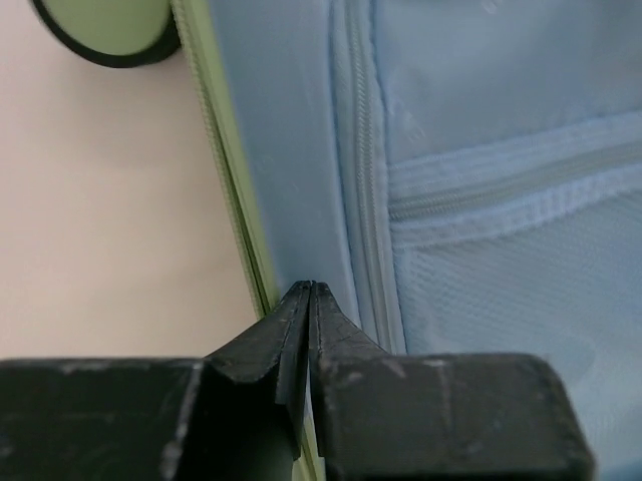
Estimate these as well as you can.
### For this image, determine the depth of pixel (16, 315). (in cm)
It's roughly 22.0 centimetres from the lens.

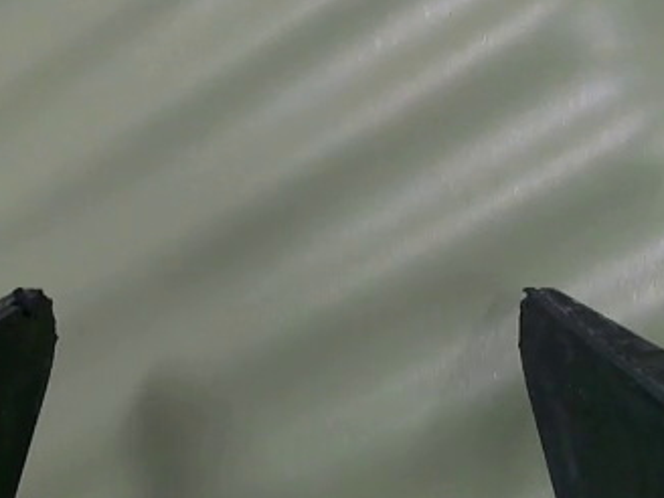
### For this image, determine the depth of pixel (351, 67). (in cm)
It's roughly 17.4 centimetres from the lens.

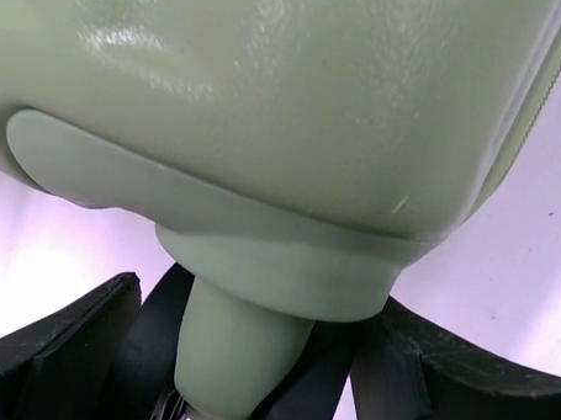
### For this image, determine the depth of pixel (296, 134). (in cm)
It's roughly 6.9 centimetres from the lens.

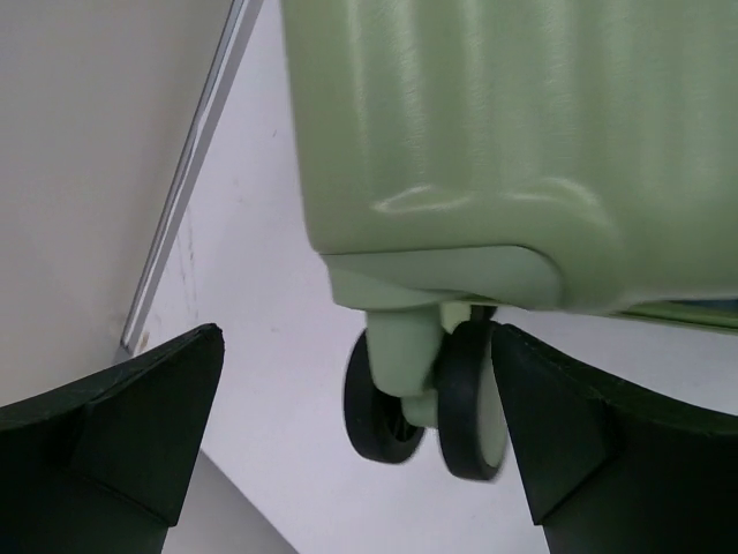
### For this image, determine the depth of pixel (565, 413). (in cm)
It's roughly 9.3 centimetres from the lens.

